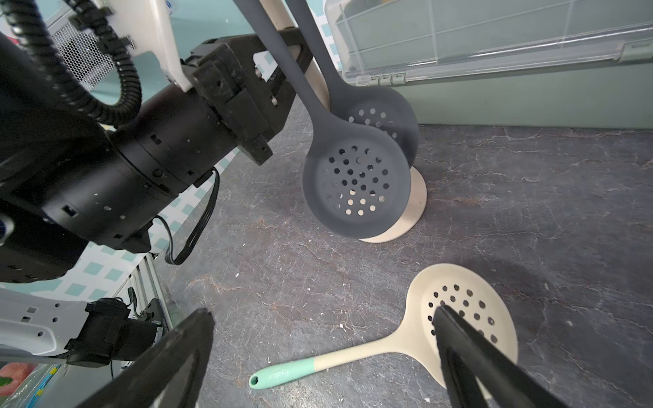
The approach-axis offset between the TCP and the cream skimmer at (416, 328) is 10.0 cm.
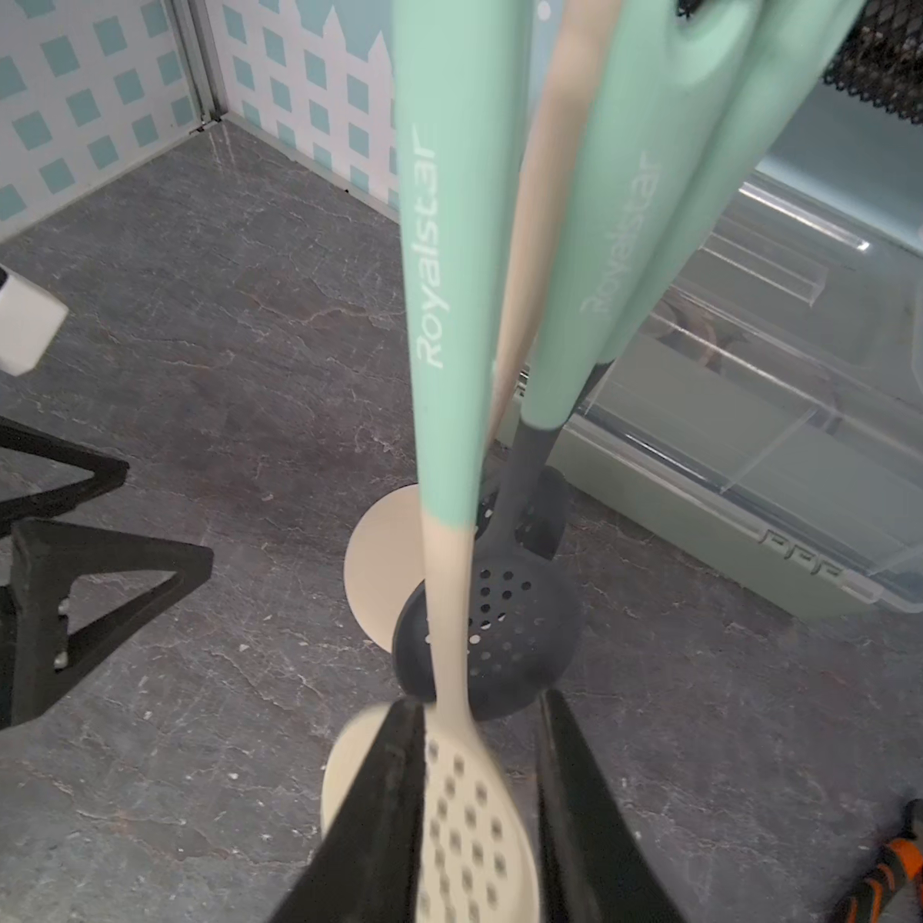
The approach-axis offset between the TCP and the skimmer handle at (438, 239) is 2.4 cm.
